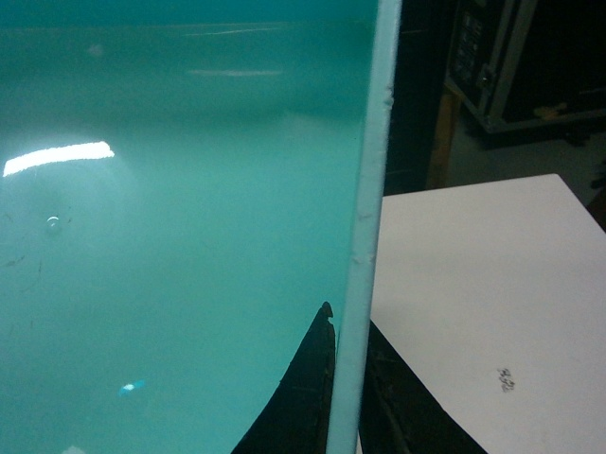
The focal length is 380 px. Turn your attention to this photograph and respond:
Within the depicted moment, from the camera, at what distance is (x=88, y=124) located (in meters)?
0.18

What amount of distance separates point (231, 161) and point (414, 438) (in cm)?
13.7

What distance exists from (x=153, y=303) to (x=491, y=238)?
0.42 metres

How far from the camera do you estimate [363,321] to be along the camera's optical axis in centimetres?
7.3

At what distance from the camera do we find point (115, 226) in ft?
0.56

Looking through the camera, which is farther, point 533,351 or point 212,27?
point 533,351

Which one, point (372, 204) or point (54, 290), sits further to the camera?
point (54, 290)

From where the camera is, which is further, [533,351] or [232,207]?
[533,351]

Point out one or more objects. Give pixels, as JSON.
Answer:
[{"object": "stand", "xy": [502, 66]}]

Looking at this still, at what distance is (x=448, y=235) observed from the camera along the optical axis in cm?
46.5

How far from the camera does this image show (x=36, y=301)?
16.8cm

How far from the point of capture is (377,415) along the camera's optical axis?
7.3 centimetres

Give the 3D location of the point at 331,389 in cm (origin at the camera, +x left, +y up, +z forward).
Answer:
(-0.4, -2.9, 7.0)

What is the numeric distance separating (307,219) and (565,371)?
344 millimetres

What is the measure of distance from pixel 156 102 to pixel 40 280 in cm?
9.8

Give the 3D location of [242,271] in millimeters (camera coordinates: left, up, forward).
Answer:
(28, -16, 159)

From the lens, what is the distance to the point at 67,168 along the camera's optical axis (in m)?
0.18

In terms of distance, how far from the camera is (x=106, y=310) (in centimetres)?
16.3
